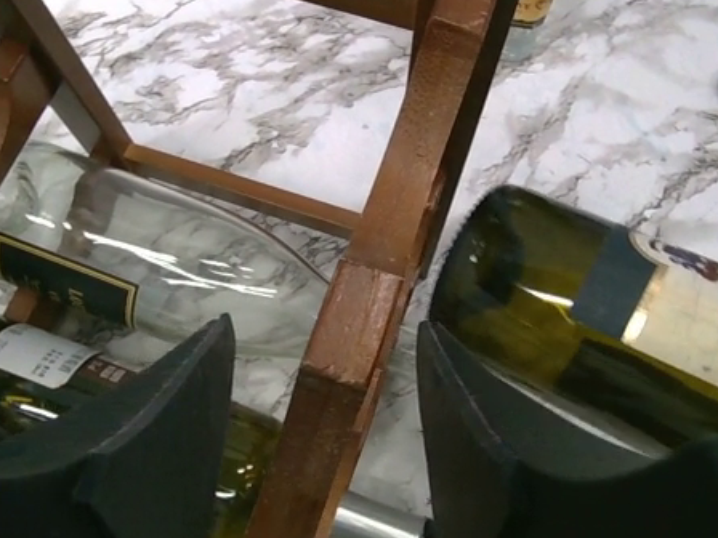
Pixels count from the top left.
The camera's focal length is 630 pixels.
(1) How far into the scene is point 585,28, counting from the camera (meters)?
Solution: 0.480 m.
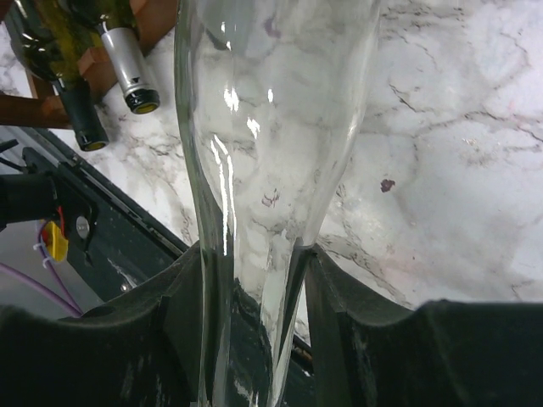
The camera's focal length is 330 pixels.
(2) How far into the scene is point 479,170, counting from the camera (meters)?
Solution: 0.185 m.
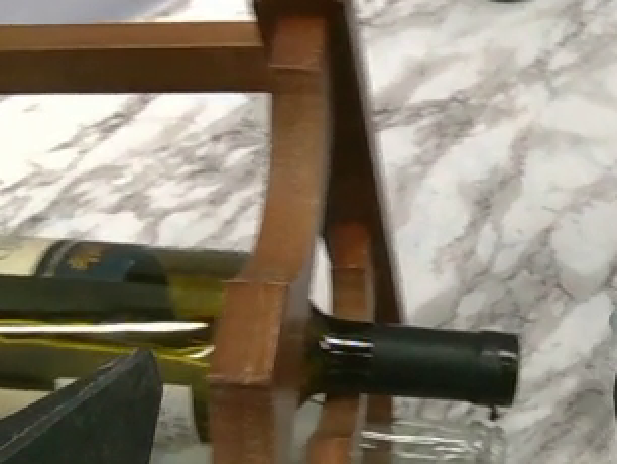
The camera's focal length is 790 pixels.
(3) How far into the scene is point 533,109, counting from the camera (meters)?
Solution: 0.541 m.
